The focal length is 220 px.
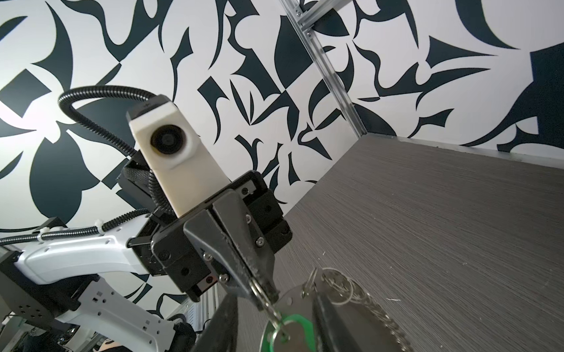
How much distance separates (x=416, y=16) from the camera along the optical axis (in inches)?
17.09

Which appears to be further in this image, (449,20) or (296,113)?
(296,113)

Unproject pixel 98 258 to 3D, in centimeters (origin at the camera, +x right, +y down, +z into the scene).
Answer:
(-25.7, 10.8, 30.4)

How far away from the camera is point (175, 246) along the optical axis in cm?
16.1

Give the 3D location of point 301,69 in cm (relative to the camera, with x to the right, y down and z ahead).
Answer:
(6.2, -33.4, 74.6)

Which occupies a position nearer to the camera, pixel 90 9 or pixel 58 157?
pixel 90 9

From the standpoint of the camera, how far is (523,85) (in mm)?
379

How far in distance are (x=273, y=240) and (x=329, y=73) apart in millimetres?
698

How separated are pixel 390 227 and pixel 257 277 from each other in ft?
1.495

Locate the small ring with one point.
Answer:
[274, 313]

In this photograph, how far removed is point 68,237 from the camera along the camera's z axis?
32.3cm

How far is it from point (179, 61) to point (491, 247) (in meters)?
0.788

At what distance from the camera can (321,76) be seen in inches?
30.56

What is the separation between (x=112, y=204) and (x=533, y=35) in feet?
3.151

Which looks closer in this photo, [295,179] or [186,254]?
[186,254]

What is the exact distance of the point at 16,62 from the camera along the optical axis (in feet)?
1.663

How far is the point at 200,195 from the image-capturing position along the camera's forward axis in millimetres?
185

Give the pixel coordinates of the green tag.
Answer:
(293,342)

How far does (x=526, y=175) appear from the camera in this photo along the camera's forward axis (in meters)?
0.398
